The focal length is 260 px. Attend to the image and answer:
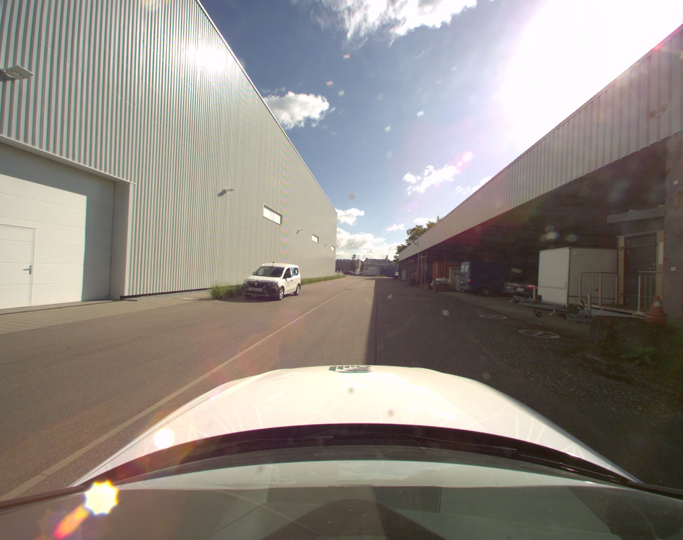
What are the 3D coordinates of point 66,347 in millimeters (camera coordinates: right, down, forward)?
(-4931, 1375, 4495)

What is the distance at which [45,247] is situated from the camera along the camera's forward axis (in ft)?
25.4

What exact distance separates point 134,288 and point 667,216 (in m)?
15.0

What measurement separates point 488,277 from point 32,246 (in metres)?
20.5

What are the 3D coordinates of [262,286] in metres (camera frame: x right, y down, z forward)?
(-3.87, 0.83, 11.87)

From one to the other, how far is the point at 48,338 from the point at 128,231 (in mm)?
5999

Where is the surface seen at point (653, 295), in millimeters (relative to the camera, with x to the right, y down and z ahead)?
(5155, 440, 4291)

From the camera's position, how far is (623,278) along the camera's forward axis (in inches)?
289

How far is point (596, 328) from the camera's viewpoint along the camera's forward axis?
4486 millimetres

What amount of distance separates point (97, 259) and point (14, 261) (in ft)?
7.05

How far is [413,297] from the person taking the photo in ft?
49.6

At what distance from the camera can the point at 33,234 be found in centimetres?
744

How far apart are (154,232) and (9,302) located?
4.60 metres

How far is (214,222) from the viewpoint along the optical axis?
48.1ft

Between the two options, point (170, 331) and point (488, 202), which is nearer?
point (170, 331)

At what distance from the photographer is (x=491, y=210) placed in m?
11.2

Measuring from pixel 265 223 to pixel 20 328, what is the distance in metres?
16.7

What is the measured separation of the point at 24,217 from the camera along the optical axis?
726cm

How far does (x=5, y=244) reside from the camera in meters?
6.93

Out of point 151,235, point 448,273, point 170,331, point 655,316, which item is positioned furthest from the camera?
point 448,273

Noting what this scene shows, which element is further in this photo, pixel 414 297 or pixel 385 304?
pixel 414 297

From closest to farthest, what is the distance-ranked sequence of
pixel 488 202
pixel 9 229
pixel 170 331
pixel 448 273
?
pixel 170 331, pixel 9 229, pixel 488 202, pixel 448 273

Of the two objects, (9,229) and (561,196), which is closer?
(9,229)
